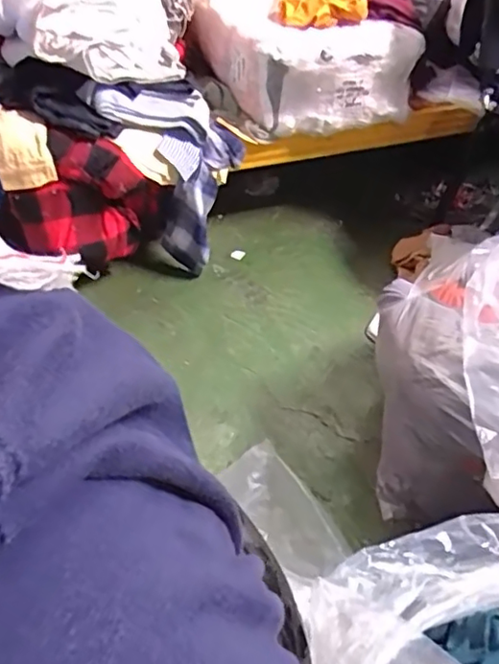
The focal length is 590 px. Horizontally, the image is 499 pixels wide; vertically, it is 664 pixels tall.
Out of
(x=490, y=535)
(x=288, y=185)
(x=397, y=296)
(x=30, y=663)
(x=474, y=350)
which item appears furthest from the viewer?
(x=288, y=185)

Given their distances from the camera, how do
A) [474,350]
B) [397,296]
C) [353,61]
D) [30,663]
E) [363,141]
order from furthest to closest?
[363,141], [353,61], [397,296], [474,350], [30,663]

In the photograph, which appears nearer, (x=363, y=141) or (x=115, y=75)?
(x=115, y=75)

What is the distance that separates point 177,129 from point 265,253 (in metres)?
0.402

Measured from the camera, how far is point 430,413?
2.882 ft

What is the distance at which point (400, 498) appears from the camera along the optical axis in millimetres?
1043

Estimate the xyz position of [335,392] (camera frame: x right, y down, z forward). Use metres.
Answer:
(0.183, 0.125, 1.246)

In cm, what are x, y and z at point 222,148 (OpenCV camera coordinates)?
(-6.3, -43.6, 137.3)

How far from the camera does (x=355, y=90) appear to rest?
1.350m

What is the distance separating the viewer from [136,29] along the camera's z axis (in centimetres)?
120.1

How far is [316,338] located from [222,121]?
576 mm

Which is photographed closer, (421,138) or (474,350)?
(474,350)

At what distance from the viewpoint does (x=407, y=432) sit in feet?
3.349

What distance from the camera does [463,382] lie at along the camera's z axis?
0.839 m

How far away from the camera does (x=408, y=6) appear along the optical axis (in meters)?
1.406

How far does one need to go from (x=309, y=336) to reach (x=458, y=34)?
3.066 feet

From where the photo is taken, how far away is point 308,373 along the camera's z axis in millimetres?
1283

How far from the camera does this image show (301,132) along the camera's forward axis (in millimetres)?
1403

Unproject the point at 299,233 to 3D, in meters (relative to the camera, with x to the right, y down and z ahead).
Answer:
(0.138, -0.268, 1.565)

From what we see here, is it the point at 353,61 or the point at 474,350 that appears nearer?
the point at 474,350

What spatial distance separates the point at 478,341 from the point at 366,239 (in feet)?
3.069

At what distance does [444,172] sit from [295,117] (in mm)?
657

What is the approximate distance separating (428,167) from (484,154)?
20.5 centimetres
